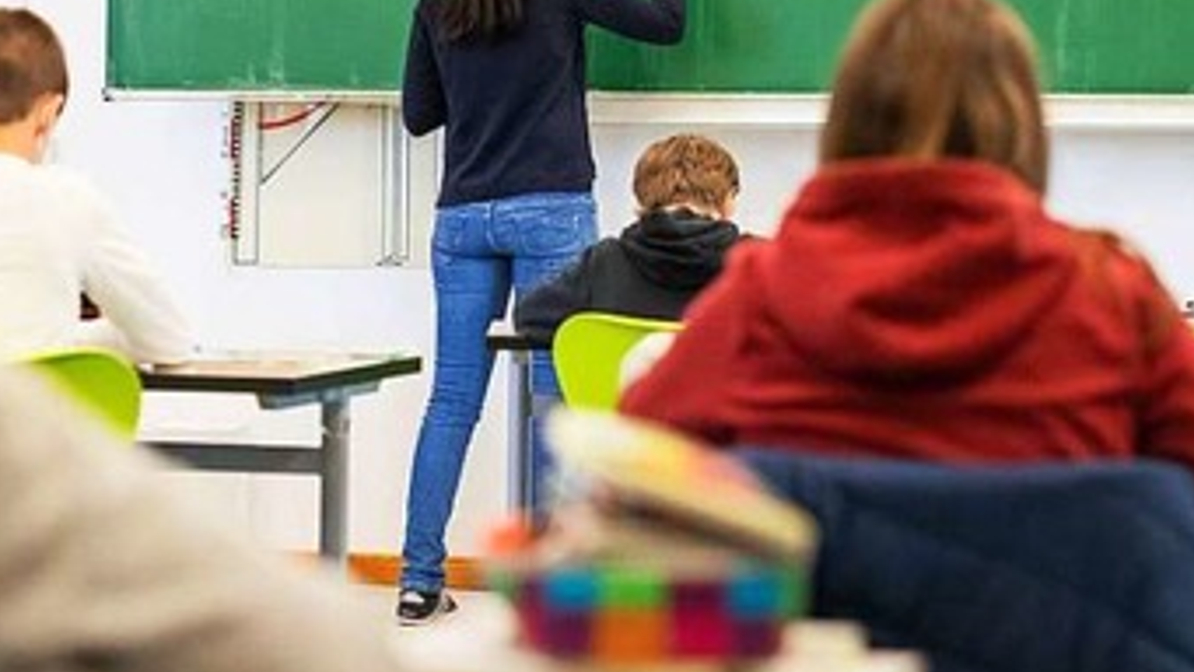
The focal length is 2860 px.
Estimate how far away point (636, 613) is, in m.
1.51
